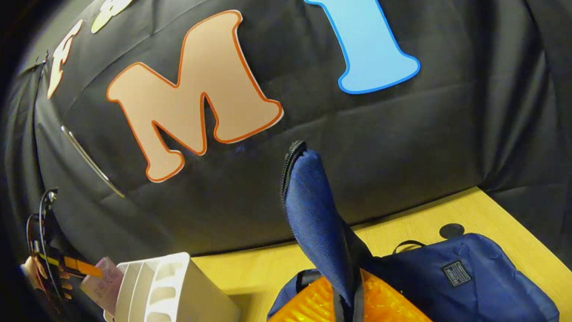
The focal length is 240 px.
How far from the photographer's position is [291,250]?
569mm

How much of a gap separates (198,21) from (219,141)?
0.948 feet

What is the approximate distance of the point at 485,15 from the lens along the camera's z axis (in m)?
0.291

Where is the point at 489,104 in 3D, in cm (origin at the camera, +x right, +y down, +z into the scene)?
(44.4, -16.2, 37.5)

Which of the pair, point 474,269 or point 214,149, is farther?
point 214,149

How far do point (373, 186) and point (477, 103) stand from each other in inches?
12.98

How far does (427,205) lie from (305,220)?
54.5 cm

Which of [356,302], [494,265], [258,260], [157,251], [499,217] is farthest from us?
[157,251]

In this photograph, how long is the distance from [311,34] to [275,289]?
0.581 m

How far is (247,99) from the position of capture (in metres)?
0.432

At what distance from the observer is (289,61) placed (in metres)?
0.400

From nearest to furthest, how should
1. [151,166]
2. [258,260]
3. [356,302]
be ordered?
[356,302]
[151,166]
[258,260]

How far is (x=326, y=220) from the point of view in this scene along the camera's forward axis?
102mm

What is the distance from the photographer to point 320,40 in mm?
380

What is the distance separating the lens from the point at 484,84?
36.1cm

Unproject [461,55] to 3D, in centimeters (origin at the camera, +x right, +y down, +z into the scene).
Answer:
(34.0, -26.5, 34.7)

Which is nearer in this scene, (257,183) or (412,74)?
(412,74)

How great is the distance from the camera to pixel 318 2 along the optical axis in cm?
35.2

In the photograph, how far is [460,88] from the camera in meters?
0.376

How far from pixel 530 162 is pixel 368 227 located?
1.637 ft

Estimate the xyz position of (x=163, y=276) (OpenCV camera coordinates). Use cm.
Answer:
(-26.8, 24.6, 38.0)

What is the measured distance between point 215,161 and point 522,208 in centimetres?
76.5

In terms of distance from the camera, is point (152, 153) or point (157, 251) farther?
point (157, 251)
